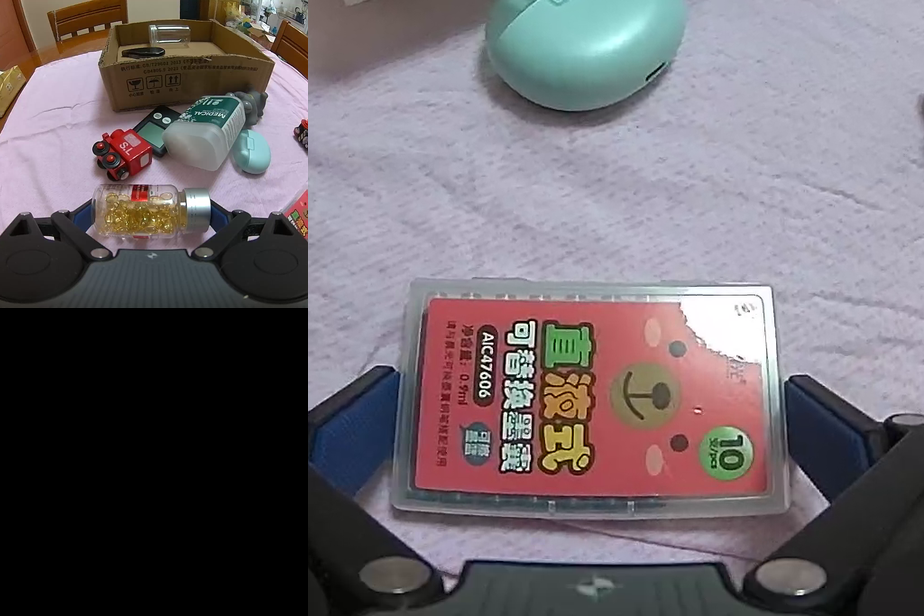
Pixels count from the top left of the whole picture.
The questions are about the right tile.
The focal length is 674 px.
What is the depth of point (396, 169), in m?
0.18
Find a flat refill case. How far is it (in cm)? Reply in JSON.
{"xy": [595, 410], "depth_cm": 13.2}
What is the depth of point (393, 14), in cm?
20.3
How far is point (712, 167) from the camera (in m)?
0.18
